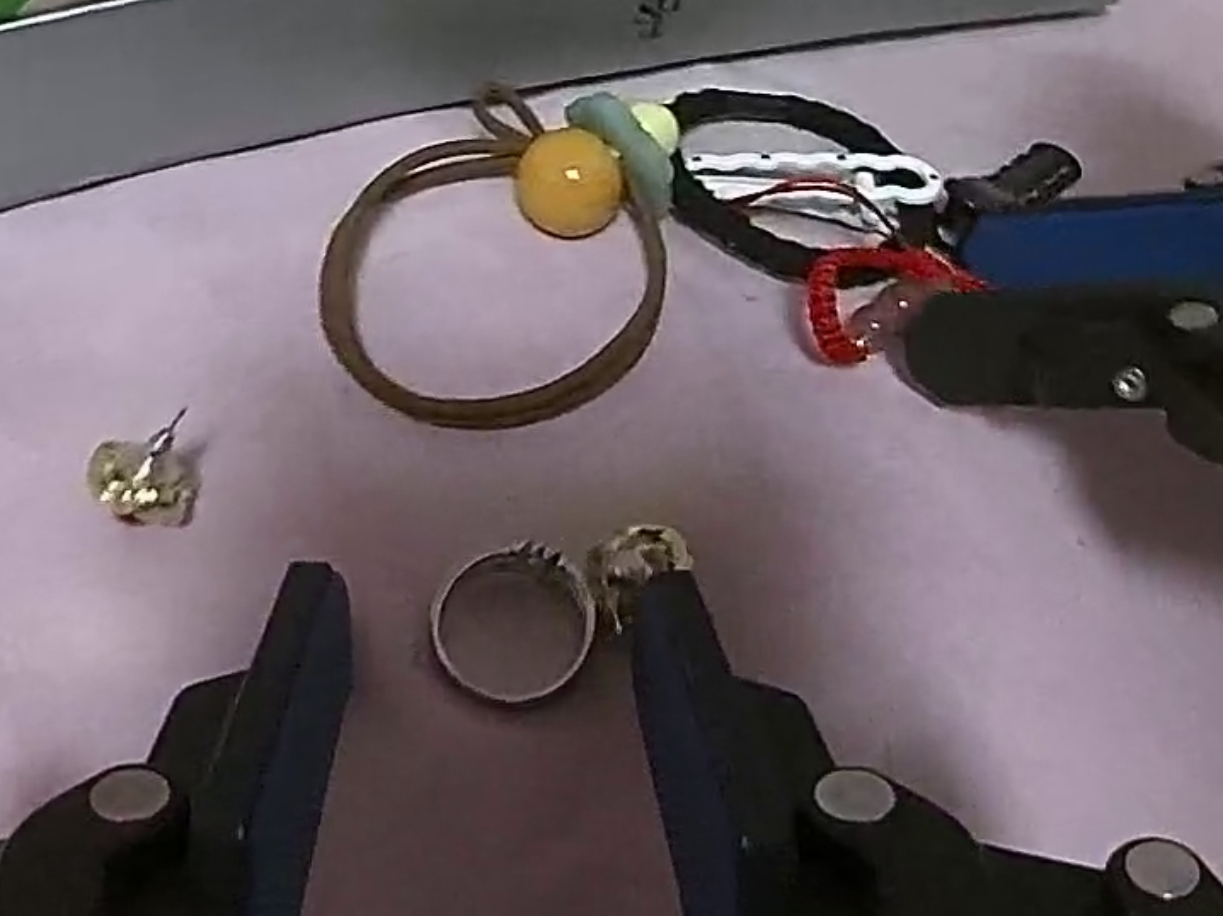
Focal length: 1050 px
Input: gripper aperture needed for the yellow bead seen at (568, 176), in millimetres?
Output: 18 millimetres
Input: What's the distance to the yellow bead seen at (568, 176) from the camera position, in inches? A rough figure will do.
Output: 7 inches
